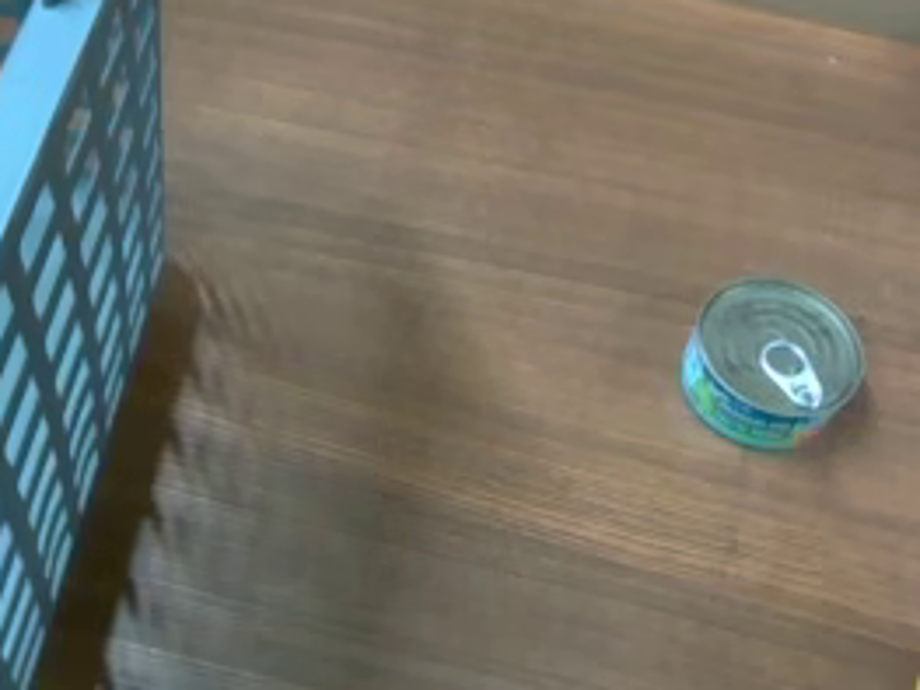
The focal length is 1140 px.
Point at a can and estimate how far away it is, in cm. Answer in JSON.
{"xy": [774, 348], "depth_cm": 51.1}
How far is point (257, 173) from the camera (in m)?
0.605
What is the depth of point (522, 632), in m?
0.466
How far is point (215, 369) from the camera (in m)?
0.534
